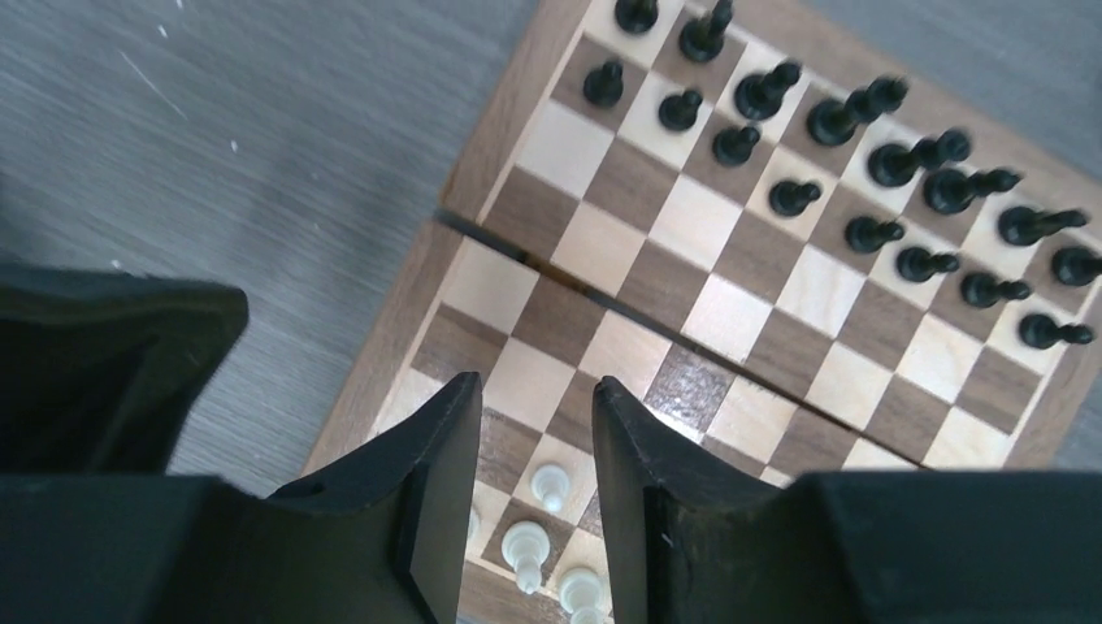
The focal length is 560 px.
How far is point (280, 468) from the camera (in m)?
0.253
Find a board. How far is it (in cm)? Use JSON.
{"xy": [614, 200], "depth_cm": 22.8}
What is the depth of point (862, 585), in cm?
3.1
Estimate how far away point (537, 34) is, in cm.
22.3
